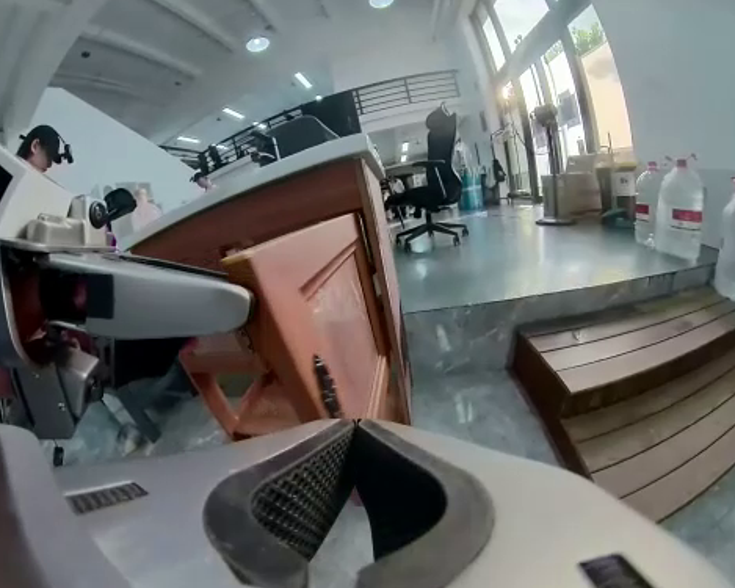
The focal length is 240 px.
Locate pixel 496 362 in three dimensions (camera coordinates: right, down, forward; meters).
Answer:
(0.494, 0.259, 0.826)

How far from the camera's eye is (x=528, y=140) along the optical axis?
3262mm

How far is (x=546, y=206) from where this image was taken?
2.160 m

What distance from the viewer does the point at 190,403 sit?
38.53 inches

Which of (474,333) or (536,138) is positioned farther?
(536,138)

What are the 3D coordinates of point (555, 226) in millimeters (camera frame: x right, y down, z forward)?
(1658, -606, 1764)

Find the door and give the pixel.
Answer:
(323,320)

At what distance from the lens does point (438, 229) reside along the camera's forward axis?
6.162 feet

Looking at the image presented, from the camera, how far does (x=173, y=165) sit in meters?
3.645

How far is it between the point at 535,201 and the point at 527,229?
103.57 inches

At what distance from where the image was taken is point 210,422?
33.70 inches

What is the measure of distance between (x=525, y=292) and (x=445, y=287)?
1.041ft

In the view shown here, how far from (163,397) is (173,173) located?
15.761 ft

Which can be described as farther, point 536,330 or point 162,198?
point 162,198

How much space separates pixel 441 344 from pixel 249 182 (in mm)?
774

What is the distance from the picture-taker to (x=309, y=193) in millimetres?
335

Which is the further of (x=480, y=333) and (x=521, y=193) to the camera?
(x=521, y=193)

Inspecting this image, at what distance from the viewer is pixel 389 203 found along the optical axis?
1958 mm
